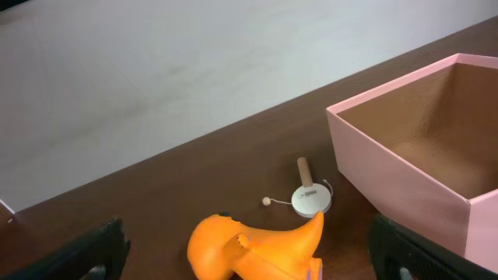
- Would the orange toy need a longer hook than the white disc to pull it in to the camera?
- no
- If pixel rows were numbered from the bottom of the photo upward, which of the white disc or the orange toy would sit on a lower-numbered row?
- the orange toy
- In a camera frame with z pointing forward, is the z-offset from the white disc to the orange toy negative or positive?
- negative
